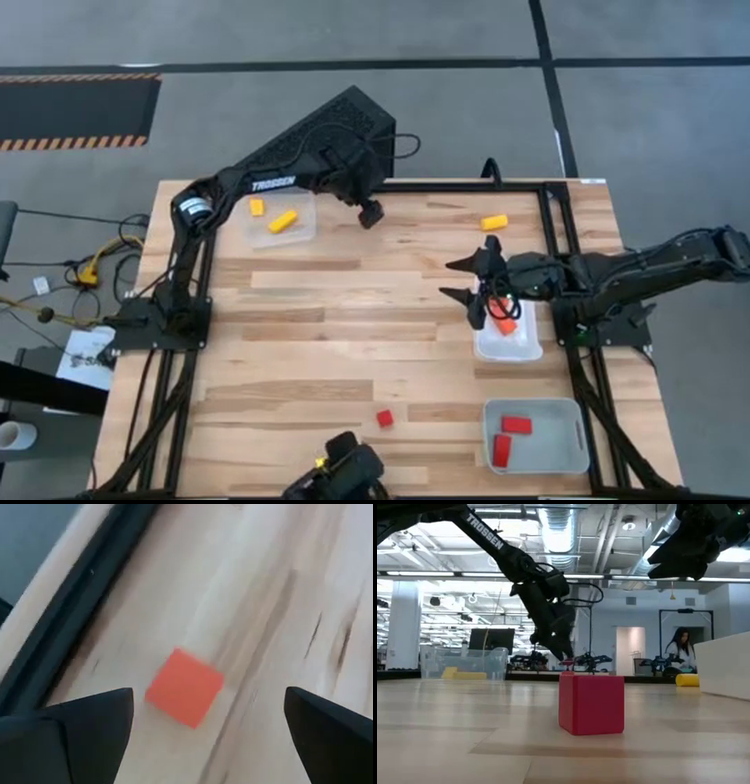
[request] Distance of point (303,741) from the lens? [cm] Tell me briefly.
[reply] Roughly 9.1 centimetres.
[request] Depth of the orange block located at (184,687) from the viewer? [cm] Answer in a sentence.
[reply] The orange block located at (184,687) sits about 13.5 centimetres away.
[request] Given 10 centimetres, is point (269,581) nearer the camera than that?
[reply] nope
